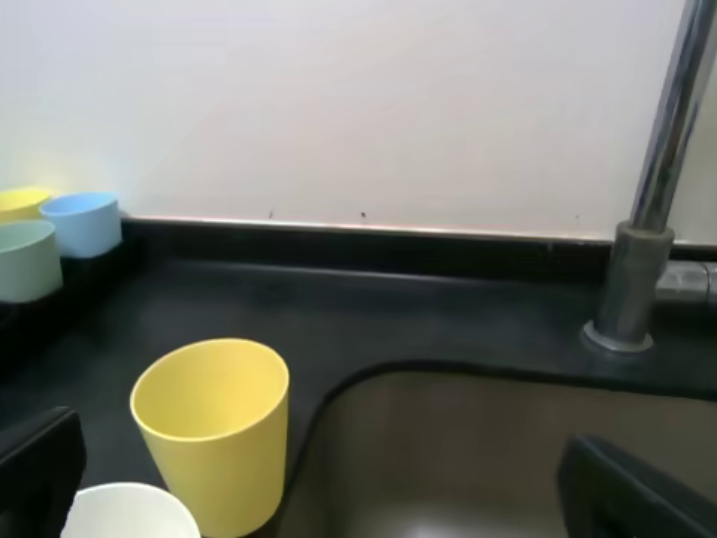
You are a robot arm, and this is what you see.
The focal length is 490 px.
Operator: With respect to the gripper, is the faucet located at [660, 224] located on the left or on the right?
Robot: right
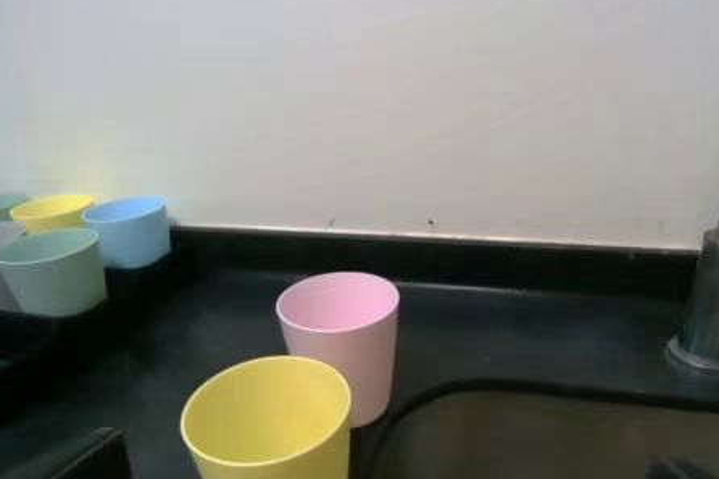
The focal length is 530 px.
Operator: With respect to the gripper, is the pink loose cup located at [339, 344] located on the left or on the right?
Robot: left
